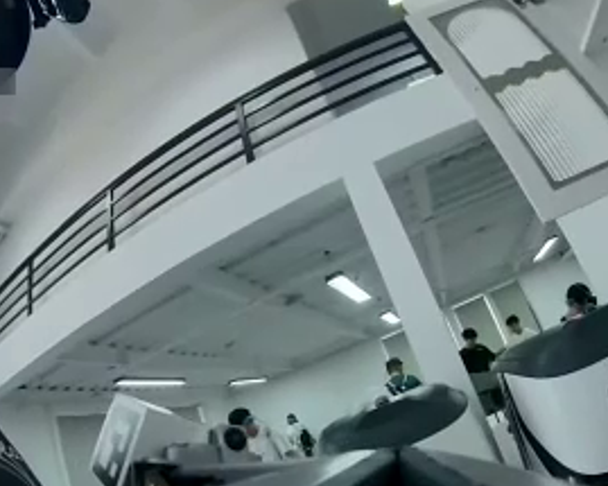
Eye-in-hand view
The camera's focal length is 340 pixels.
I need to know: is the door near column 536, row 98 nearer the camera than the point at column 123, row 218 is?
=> Yes.
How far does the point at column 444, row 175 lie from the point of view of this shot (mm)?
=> About 2619mm.
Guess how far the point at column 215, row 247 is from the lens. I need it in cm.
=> About 242cm.
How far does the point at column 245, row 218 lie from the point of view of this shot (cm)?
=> About 231cm.
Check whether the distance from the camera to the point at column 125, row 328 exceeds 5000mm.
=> No.
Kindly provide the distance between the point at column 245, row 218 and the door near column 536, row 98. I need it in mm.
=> About 1951mm.
